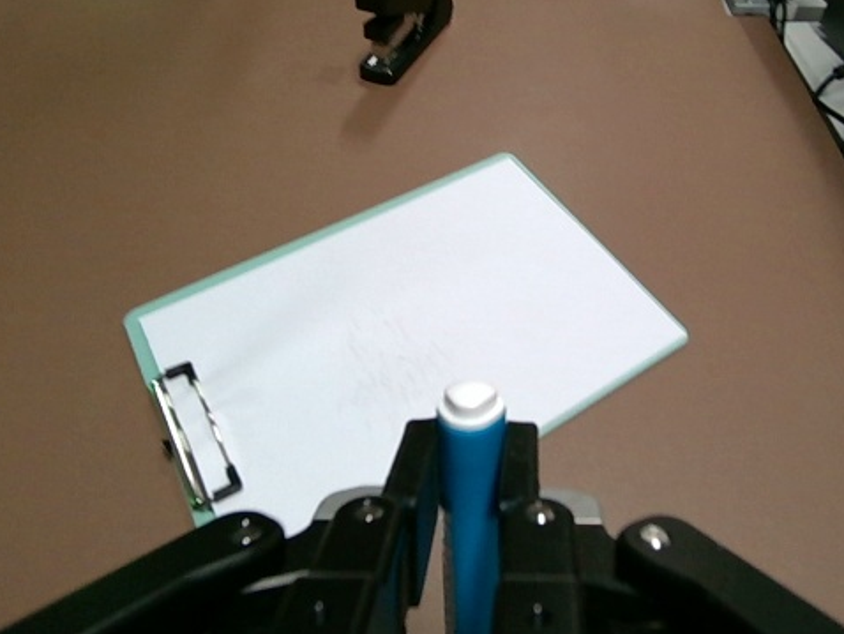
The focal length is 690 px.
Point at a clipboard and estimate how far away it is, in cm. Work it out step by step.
Pixel: (329, 339)
Endpoints: (169, 442), (612, 256)
Apparent size = √((612 − 169)² + (442 − 256)²) = 480 px
Real size ≈ 30.8 cm
Depth = focal length × real size ÷ apparent size = 690 × 30.8 ÷ 480 = 44.3 cm
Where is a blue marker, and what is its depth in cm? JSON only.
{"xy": [470, 410], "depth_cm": 14.9}
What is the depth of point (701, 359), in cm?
44.8
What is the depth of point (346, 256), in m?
0.493
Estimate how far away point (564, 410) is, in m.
0.417
